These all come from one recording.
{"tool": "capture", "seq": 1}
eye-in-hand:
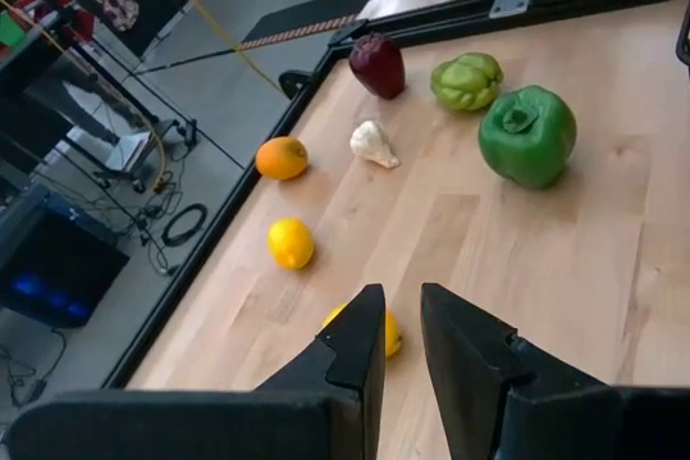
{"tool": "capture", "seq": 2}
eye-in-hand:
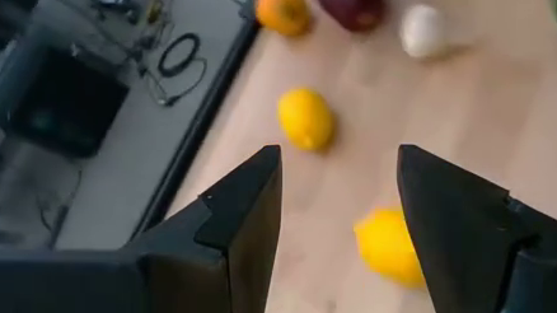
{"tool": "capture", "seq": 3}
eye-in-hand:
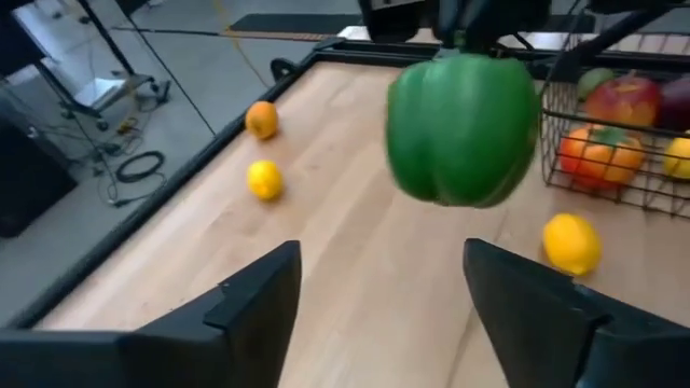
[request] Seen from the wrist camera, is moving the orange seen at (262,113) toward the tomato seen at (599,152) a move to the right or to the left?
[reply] Right
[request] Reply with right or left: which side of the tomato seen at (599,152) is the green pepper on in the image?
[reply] Left
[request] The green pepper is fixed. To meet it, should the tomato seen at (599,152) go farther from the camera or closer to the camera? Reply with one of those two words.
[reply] Closer
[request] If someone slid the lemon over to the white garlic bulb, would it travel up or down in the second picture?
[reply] Up
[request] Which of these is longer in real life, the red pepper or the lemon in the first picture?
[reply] The red pepper
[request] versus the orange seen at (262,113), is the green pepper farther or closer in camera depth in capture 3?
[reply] Closer
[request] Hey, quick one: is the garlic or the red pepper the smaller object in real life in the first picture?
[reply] The garlic
